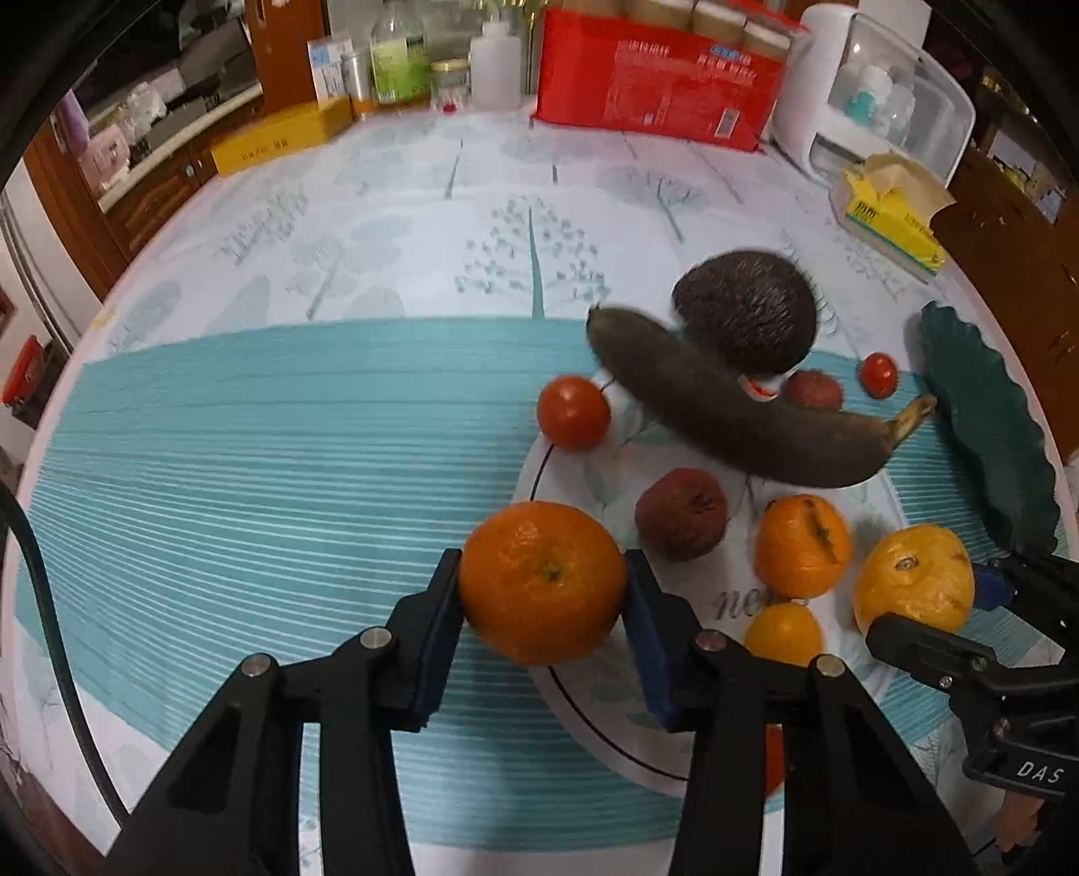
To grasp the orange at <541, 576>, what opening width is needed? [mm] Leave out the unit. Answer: 43
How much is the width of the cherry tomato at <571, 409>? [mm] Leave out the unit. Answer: 27
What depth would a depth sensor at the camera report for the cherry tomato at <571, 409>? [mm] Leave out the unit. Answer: 146
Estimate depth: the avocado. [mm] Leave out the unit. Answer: 150
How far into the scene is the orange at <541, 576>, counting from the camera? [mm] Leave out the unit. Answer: 94
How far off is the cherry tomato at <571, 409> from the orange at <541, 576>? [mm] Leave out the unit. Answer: 69
